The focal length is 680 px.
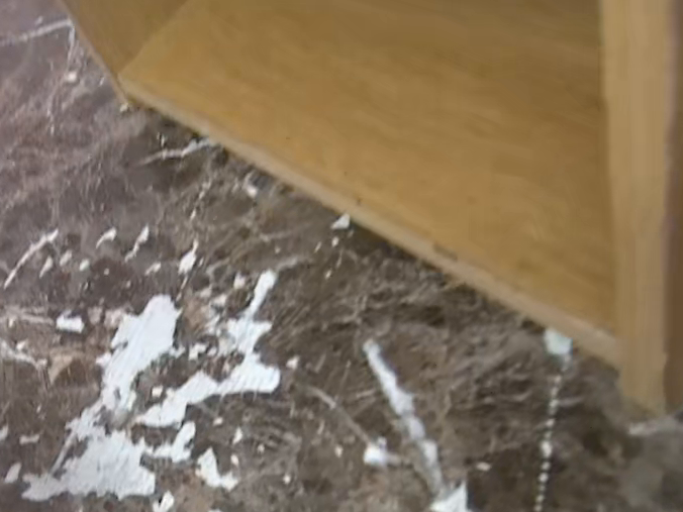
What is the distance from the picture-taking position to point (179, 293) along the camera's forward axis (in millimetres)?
302

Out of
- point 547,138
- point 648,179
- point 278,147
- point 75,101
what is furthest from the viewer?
point 75,101

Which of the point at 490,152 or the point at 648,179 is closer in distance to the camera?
the point at 648,179

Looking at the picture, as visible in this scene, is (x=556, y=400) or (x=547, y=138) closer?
(x=556, y=400)

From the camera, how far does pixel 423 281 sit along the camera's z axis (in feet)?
0.864

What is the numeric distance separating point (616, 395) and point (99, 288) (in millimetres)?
221

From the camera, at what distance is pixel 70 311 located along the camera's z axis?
1.053 ft

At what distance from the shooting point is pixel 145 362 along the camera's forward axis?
28.4cm

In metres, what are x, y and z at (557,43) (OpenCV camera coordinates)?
(0.067, -0.064, 0.282)

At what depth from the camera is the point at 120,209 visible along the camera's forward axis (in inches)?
13.98

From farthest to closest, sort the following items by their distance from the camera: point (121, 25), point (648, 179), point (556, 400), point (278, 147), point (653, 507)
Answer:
point (121, 25) > point (278, 147) > point (556, 400) > point (653, 507) > point (648, 179)

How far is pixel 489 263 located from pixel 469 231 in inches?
0.56

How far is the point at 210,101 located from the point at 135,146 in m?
0.067

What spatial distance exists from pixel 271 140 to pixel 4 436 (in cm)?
17.4

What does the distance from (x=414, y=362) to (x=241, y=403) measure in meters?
0.063

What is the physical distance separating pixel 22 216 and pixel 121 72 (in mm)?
97

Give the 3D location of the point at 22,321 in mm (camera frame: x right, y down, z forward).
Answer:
(-165, 29, 330)

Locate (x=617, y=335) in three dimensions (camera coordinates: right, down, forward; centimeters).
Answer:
(6.8, 2.2, 20.5)

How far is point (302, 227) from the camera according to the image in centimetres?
30.0

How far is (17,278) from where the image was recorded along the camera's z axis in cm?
35.4

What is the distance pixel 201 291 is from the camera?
0.297 m

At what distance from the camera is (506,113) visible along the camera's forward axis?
0.269 meters

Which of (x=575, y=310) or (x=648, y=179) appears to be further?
(x=575, y=310)
